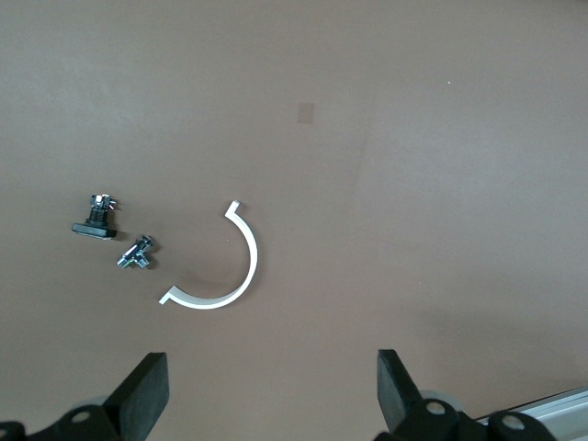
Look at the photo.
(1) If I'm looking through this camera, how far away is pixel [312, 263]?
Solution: 553 millimetres
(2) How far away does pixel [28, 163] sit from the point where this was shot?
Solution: 529 millimetres
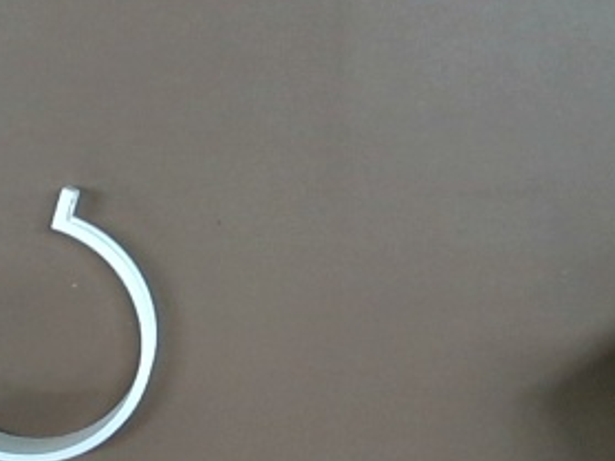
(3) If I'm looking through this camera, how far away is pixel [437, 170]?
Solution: 542 millimetres
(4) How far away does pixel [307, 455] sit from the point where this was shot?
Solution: 556 millimetres
